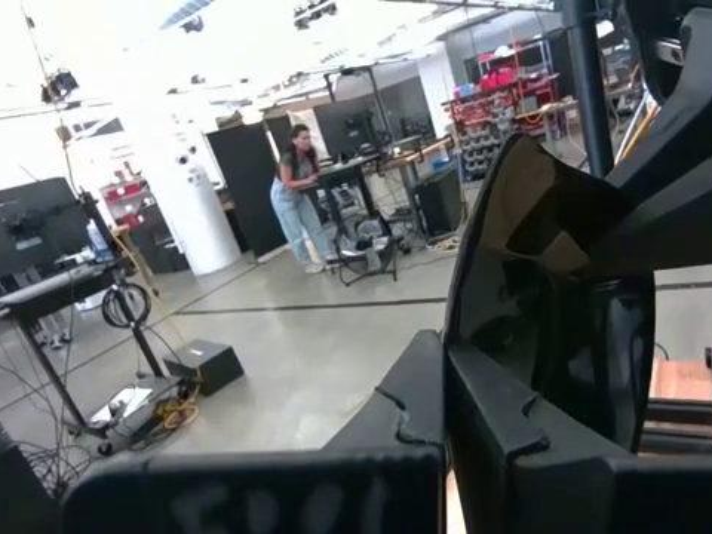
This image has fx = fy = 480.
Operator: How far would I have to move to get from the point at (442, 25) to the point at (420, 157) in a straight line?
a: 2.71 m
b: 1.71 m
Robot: b
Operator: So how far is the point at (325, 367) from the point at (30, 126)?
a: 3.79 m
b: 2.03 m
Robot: a
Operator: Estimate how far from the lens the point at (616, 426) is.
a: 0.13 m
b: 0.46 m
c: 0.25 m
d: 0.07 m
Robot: a
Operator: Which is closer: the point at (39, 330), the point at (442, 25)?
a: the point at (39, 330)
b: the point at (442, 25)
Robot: a
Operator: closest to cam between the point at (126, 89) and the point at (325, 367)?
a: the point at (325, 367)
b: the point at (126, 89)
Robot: a
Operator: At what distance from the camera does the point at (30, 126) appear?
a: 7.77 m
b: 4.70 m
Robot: b
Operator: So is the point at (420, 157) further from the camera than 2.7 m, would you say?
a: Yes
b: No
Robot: a
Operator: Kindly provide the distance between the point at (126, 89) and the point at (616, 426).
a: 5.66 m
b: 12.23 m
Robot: a
